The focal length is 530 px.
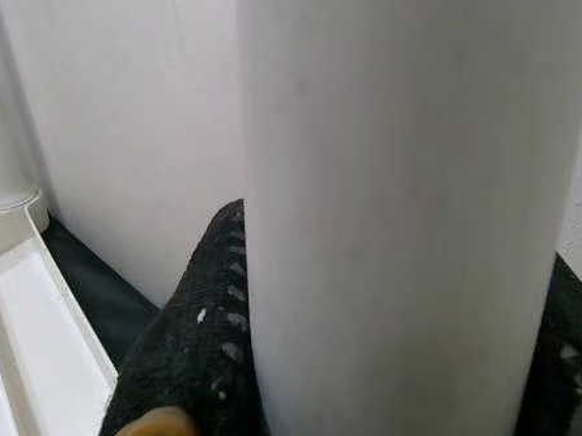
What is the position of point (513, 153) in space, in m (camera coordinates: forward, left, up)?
(0.053, -0.023, 0.007)

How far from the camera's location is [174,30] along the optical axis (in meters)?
0.36

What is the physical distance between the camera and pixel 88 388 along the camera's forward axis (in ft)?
0.92

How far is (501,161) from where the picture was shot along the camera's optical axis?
0.174 feet

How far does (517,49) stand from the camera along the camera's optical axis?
0.05 m

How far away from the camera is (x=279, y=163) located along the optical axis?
0.05 m

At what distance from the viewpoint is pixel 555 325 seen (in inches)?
2.43

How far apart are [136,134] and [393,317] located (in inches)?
17.21

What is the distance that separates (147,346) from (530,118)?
0.160 ft

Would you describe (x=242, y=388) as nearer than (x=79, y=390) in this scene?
Yes

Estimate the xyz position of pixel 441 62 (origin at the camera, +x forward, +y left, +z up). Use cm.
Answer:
(4.8, -1.4, 1.5)

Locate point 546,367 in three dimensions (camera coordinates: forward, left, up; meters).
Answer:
(0.060, -0.029, -0.017)

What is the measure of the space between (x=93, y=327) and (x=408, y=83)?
13.11 inches

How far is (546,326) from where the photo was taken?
62 millimetres

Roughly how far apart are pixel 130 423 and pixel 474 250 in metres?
0.04

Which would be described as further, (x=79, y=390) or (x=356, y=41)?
(x=79, y=390)

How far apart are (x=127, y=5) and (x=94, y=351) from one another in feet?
0.82

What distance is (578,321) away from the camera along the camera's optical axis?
0.06 metres

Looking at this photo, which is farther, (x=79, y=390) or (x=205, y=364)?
(x=79, y=390)

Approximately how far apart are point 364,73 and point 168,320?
37 millimetres

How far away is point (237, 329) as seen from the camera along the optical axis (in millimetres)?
62
